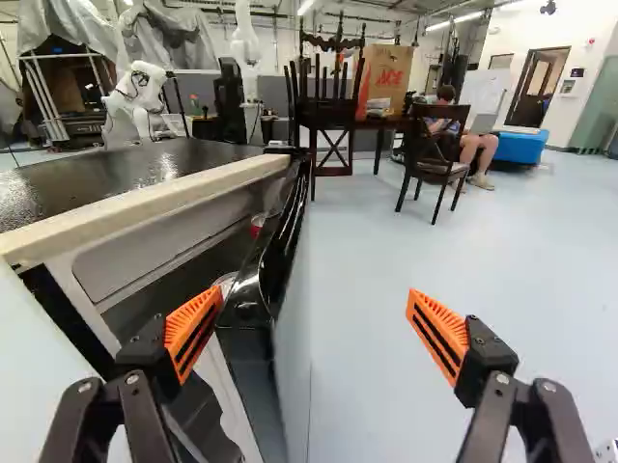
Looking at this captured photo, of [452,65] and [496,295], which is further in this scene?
[452,65]

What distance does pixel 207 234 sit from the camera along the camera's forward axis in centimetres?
47.5

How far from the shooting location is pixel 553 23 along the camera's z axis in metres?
4.816

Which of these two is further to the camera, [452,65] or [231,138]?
[452,65]

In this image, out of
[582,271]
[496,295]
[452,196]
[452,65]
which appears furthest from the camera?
[452,65]

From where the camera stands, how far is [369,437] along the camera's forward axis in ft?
2.425

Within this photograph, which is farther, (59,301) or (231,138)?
(231,138)

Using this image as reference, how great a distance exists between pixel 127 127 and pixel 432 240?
320.5 cm

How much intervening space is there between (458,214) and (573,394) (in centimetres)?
166.7

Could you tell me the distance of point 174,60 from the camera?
126.91 inches

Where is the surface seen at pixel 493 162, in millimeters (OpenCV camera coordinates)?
(2894, -1301, 3779)

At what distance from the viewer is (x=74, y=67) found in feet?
11.682

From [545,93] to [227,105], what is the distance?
7469 millimetres

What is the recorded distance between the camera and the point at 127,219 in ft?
0.839

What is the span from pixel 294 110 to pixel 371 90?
82.7 cm

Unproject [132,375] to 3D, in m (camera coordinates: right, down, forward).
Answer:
(-0.082, 0.059, 0.099)

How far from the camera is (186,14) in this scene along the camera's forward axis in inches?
115.27

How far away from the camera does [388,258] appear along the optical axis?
1592 millimetres

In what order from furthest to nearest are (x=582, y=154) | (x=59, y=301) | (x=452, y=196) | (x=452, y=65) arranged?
(x=582, y=154) → (x=452, y=65) → (x=452, y=196) → (x=59, y=301)

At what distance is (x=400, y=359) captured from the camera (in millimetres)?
973

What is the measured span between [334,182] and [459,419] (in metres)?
2.665

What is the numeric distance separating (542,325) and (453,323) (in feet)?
4.869

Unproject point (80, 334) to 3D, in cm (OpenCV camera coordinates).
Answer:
(-26.5, 10.4, 24.9)
